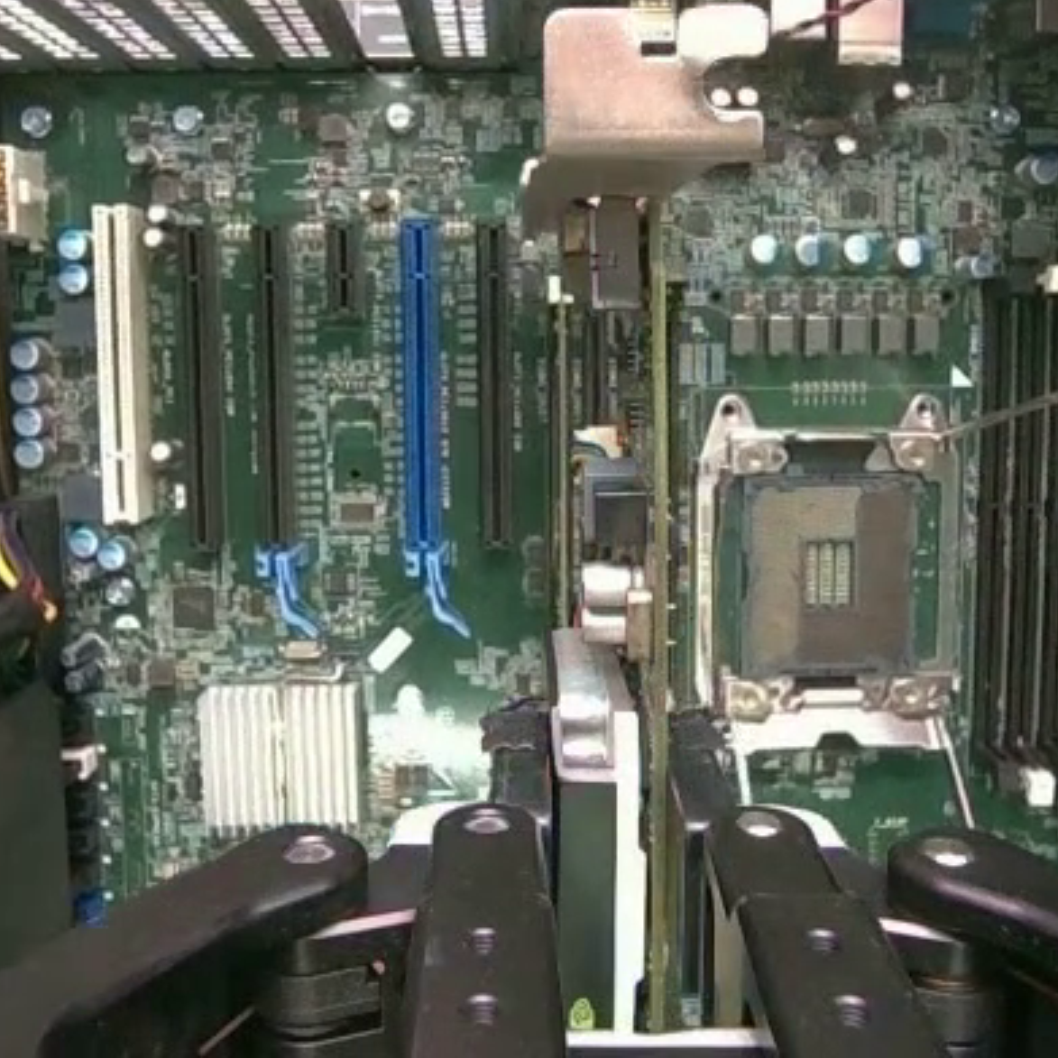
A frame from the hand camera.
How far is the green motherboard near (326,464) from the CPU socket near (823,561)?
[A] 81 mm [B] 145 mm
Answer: B
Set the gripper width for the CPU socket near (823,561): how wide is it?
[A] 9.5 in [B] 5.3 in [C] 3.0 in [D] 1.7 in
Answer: C
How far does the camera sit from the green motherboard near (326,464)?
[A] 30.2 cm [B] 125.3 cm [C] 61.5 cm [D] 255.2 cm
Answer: A
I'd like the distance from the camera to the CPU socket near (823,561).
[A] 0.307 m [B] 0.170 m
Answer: A
